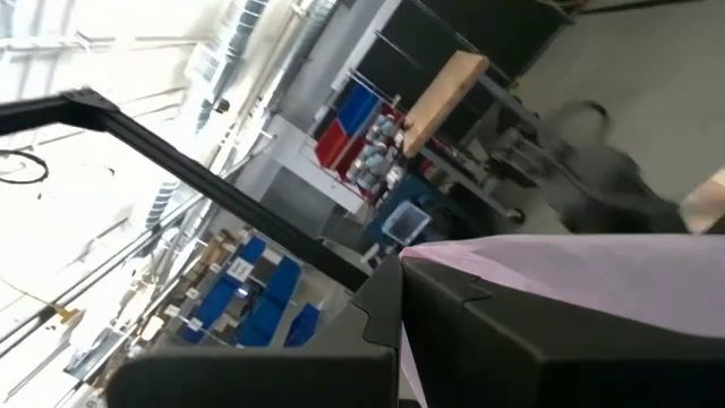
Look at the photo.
Prompt: How far away does the spot at pixel column 433, row 100 sit from the point where this was shot (metres)? Format: JSON
Response: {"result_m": 2.78}

Prompt: Taking 10 m as the threshold, is the spot at pixel column 320, row 53 beyond it from the camera? Format: JSON
Response: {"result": false}

Prompt: Does the spot at pixel column 700, row 122 appear closer to the camera than the spot at pixel column 159, row 111 in this picture? Format: JSON
Response: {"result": true}

Prompt: how far away is the spot at pixel column 702, row 44 from the camera in this shot
Report lengths in metres. Format: JSON
Response: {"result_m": 2.15}

Prompt: Estimate how far from the lens the spot at pixel column 186, row 334 is. Report lengths in metres. Format: JSON
Response: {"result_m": 3.41}

Prompt: Distance of the spot at pixel column 177, row 34 from the lens (metres)? Format: JSON
Response: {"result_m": 3.40}

